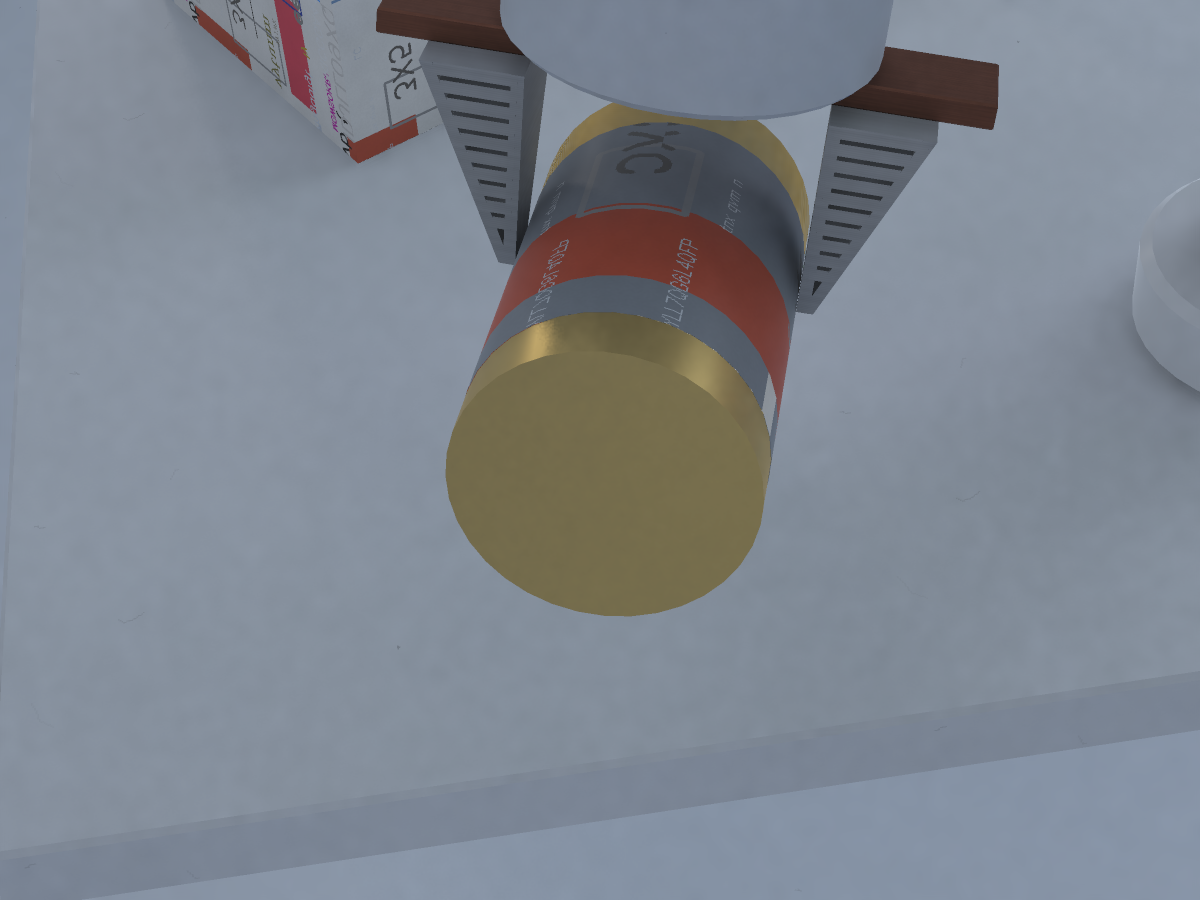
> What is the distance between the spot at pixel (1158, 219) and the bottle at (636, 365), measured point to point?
44.2 cm
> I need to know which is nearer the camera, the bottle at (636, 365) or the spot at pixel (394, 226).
the bottle at (636, 365)
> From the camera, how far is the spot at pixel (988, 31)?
99.1 cm
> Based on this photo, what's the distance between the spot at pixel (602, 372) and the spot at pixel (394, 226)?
48.1 cm
